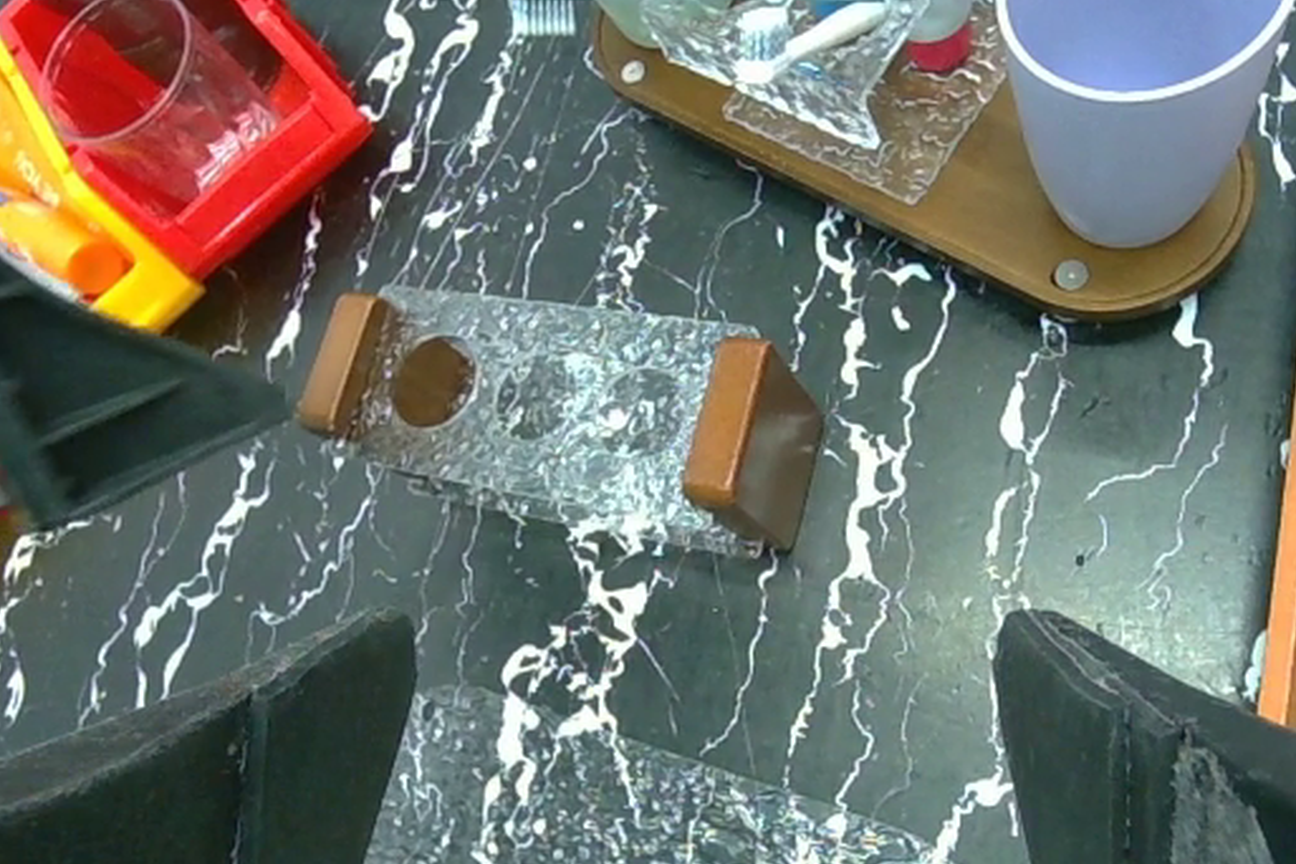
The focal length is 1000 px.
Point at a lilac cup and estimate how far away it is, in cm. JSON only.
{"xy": [1140, 6], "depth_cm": 31.0}
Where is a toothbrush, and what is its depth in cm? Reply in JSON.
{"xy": [860, 18], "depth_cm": 32.9}
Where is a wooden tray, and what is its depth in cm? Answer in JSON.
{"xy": [984, 216], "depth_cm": 37.8}
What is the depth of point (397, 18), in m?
0.543
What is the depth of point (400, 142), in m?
0.518
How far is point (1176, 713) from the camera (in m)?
0.098
